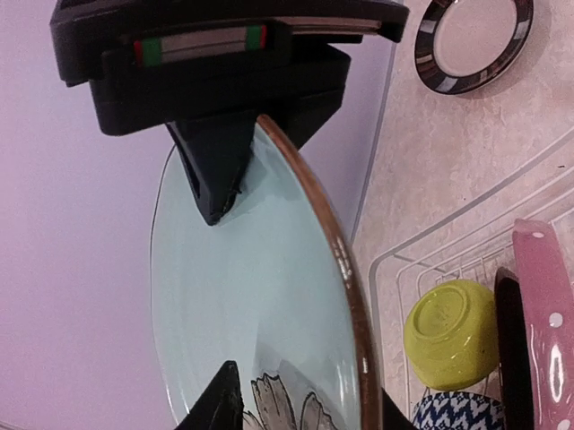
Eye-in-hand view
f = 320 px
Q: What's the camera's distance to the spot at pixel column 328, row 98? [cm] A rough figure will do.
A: around 9 cm
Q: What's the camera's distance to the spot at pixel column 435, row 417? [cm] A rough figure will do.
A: around 20 cm
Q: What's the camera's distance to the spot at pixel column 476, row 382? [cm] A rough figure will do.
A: around 21 cm
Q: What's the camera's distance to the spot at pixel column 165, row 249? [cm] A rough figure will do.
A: around 19 cm
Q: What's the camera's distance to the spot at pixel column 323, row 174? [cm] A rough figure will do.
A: around 58 cm
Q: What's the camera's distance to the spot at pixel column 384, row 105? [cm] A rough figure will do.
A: around 57 cm
